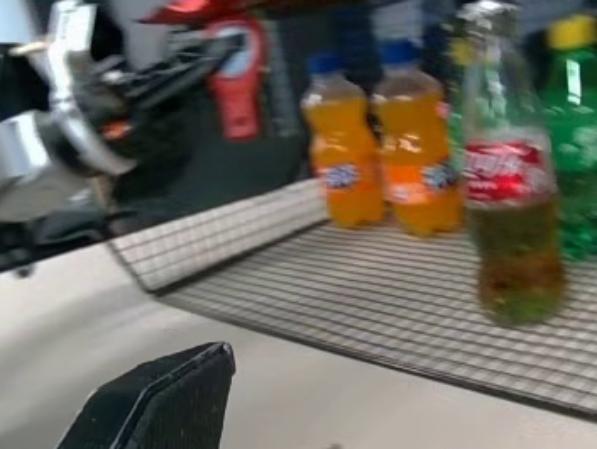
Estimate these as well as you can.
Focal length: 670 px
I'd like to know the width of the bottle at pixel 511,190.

4.7 centimeters.

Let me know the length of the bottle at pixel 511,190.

17.5 centimeters.

